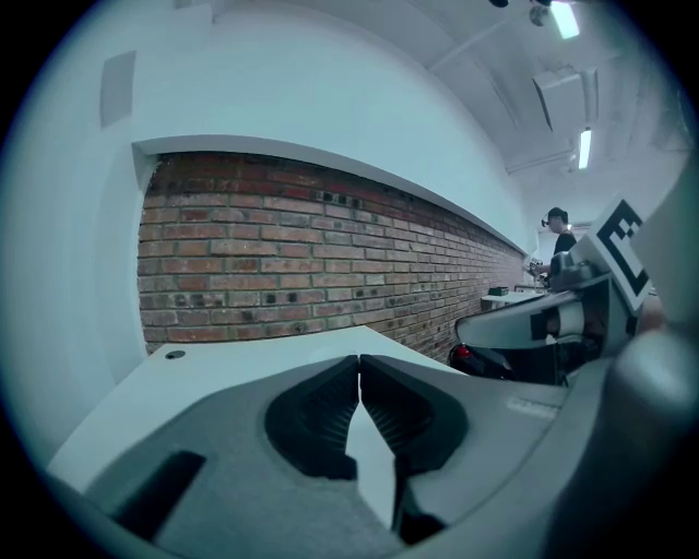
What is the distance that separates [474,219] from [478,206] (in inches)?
4.49

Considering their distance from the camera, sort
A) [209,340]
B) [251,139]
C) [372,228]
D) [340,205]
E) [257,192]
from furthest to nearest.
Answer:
[372,228], [340,205], [257,192], [209,340], [251,139]

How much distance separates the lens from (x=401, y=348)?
49.6 centimetres

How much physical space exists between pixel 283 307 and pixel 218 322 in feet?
0.777

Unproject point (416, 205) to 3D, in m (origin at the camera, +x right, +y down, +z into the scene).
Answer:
(0.383, -0.440, 0.910)

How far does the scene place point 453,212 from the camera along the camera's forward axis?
3.412 ft

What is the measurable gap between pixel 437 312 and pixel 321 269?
2.703ft

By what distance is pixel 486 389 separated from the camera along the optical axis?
50 millimetres

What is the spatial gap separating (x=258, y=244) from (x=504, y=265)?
2806mm

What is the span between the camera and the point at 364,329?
27.32 inches

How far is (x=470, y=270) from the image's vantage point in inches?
49.37

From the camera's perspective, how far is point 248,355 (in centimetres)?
42.2

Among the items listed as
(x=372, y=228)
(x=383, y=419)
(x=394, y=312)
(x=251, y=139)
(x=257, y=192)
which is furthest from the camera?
(x=394, y=312)

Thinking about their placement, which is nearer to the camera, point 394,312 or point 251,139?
point 251,139

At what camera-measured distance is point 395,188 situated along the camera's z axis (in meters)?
0.832

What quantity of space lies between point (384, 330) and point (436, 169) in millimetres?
951

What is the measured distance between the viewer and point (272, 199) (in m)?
0.547

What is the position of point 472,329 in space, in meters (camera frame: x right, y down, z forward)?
(0.098, 0.042, 0.116)

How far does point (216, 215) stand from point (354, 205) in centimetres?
55.4

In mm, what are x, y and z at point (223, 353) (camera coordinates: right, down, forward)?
(-400, 231, 408)

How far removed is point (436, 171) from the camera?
0.794 meters

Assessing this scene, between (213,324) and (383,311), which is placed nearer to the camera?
(213,324)

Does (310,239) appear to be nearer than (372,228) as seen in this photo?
Yes
